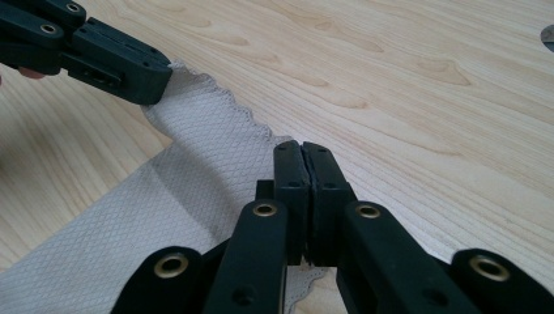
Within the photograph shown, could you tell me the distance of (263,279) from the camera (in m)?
0.051

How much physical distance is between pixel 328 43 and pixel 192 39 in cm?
12.1

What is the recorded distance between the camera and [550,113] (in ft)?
0.598

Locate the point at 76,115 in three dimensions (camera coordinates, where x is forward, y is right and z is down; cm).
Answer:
(21.5, -15.3, -3.1)

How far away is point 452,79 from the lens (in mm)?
205

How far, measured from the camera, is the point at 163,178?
0.580 ft

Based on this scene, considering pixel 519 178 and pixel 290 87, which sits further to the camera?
pixel 290 87

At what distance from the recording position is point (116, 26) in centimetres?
27.7

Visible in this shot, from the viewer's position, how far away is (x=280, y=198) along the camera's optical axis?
0.078 meters

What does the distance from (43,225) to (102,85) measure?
0.335ft

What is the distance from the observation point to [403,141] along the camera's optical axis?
17.9cm

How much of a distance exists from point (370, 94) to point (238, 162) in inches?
5.16

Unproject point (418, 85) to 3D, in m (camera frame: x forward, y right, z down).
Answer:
(0.204, 0.103, -0.051)

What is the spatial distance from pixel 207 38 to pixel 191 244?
18.6 centimetres

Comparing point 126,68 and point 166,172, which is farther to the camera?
point 166,172

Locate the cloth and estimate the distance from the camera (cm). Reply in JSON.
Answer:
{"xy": [201, 162], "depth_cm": 12.3}

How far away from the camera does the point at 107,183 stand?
0.590 feet

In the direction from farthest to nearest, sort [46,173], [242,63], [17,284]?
[242,63] > [46,173] > [17,284]
